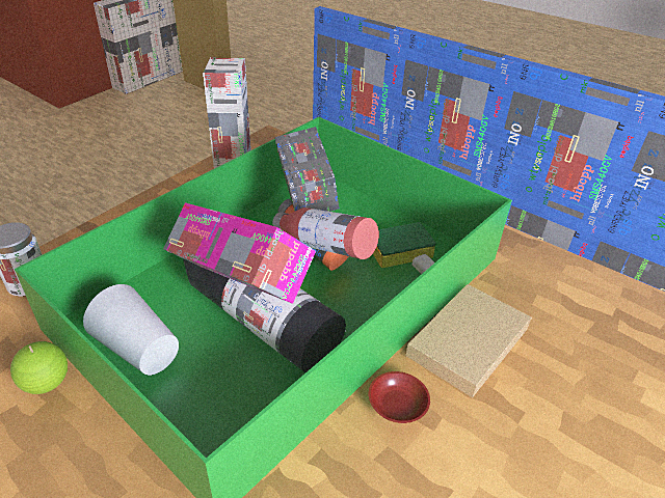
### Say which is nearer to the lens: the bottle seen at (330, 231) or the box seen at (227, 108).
The bottle.

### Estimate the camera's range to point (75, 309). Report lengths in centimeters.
83.3 cm.

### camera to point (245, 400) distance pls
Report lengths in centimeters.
72.6 cm.

